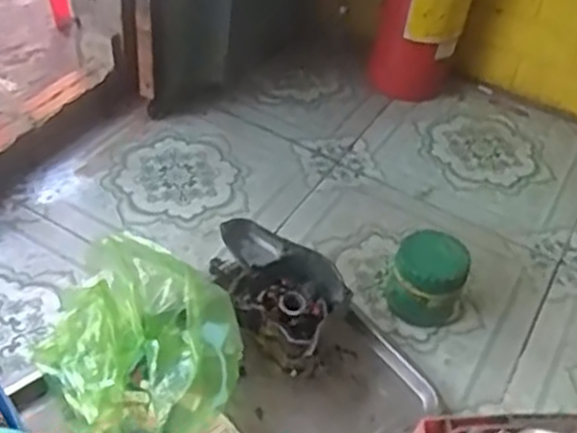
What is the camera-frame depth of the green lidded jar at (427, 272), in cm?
103.8
